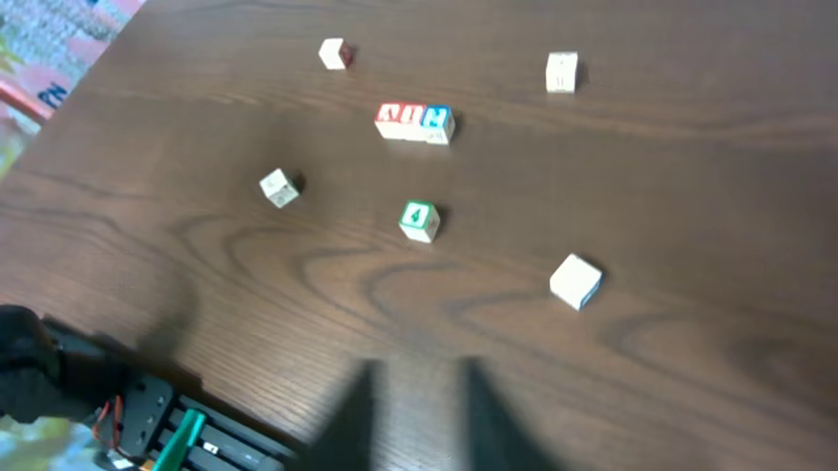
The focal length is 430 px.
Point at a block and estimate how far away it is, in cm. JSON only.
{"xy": [574, 280], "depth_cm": 35.5}
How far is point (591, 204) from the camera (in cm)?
41.1
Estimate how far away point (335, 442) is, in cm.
6.3
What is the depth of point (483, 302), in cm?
39.9
